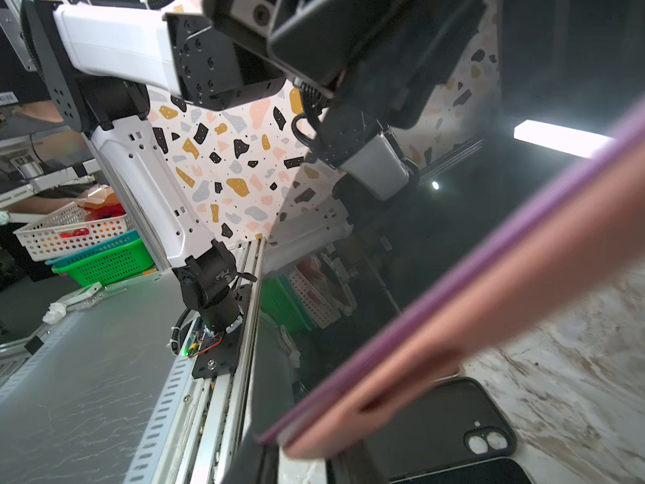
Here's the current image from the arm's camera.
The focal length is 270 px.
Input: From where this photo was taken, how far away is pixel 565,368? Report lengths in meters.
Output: 0.317 m
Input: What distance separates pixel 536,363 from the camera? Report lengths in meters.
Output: 0.327 m
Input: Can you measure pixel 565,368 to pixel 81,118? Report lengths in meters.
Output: 0.598 m
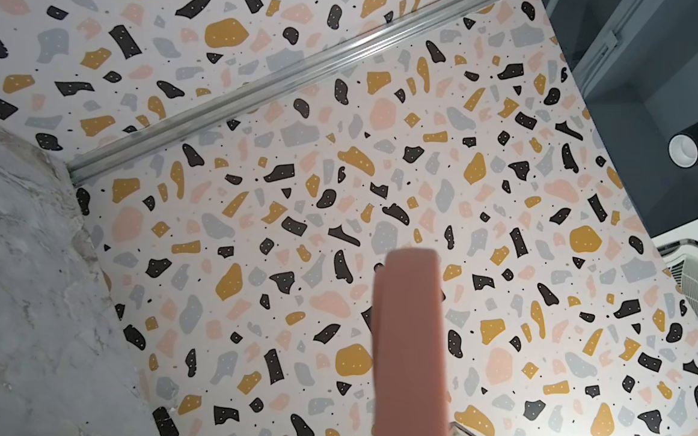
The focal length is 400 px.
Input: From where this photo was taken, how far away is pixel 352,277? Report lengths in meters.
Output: 0.739 m
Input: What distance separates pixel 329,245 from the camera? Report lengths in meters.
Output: 0.756 m
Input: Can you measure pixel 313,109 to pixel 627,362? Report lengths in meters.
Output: 0.744 m
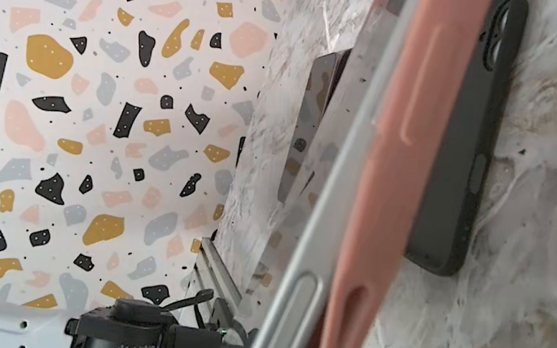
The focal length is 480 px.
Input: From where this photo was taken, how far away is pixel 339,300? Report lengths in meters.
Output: 0.075 m
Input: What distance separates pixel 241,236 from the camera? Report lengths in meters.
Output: 0.622 m
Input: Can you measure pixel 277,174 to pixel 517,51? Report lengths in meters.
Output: 0.350 m
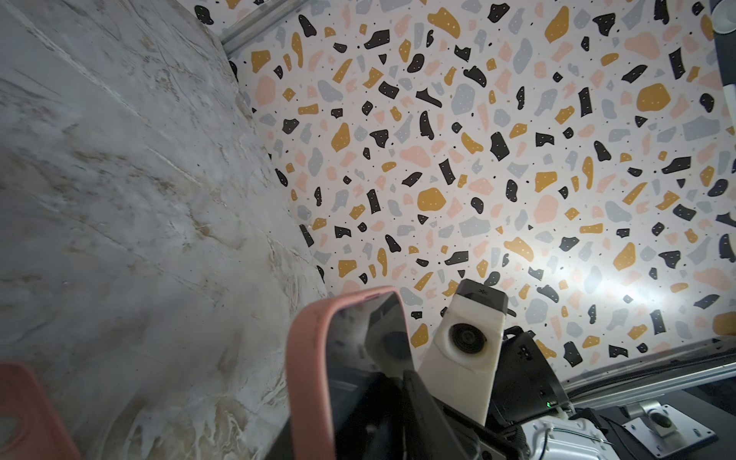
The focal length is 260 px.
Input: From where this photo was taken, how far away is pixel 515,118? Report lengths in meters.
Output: 0.575 m
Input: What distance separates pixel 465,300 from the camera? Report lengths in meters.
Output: 0.155 m
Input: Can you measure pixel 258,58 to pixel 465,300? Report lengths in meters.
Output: 0.688 m
